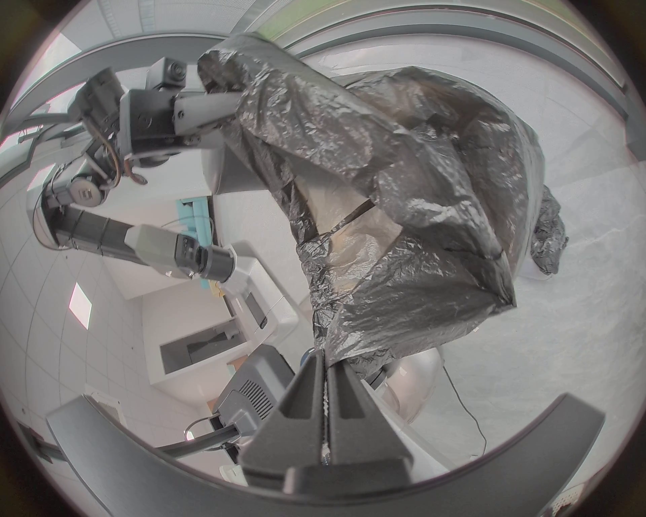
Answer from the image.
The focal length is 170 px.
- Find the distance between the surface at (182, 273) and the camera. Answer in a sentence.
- The camera is separated from the surface at (182, 273) by 327 millimeters.
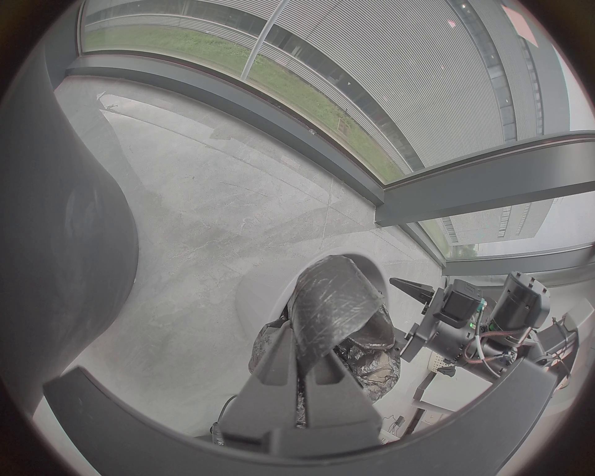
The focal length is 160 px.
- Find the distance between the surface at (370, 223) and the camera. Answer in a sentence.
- The camera is separated from the surface at (370, 223) by 596 millimeters.
